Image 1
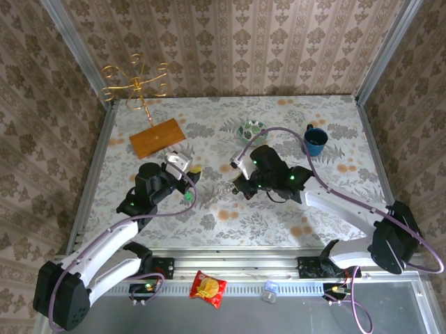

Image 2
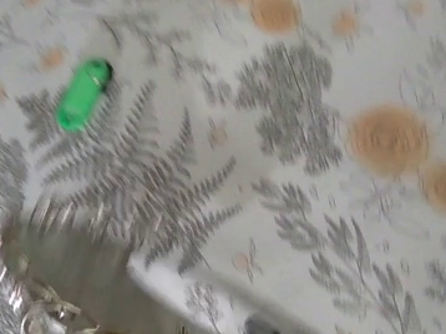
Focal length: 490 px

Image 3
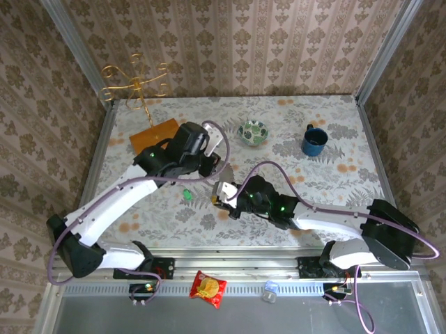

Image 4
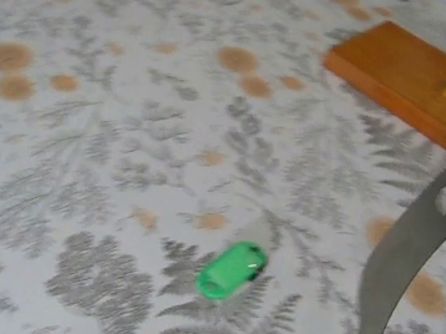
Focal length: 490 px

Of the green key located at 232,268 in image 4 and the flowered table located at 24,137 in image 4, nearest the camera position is the green key.
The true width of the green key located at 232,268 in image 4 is two centimetres.
